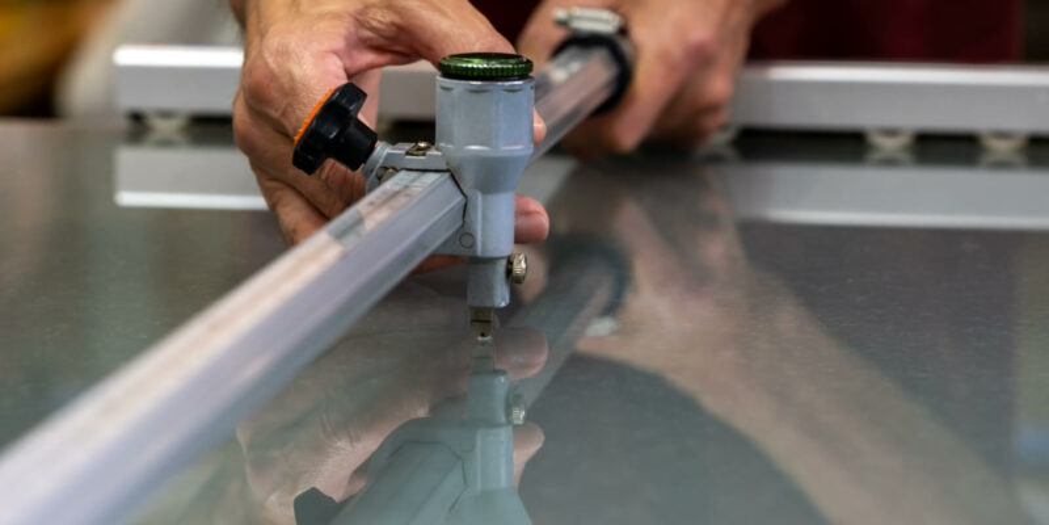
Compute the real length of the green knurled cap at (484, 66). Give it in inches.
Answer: 1.1 inches.
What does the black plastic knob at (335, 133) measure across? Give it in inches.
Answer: 1.1 inches.
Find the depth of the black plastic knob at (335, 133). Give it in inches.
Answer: 23.2 inches.
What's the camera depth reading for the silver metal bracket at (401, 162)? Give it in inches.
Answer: 23.7 inches.
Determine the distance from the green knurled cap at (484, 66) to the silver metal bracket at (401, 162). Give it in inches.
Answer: 1.5 inches.
